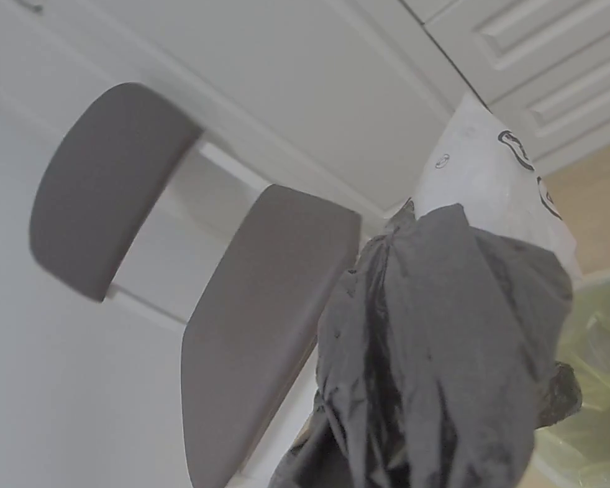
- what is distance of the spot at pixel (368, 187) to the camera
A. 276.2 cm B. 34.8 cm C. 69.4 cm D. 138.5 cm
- C. 69.4 cm
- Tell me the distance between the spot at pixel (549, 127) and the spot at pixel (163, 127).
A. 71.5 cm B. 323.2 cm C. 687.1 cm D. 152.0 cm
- A. 71.5 cm
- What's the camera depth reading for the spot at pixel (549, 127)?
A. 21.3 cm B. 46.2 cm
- B. 46.2 cm
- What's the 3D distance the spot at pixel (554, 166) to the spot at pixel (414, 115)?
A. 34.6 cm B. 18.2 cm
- A. 34.6 cm
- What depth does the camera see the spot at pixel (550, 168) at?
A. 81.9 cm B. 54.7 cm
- B. 54.7 cm
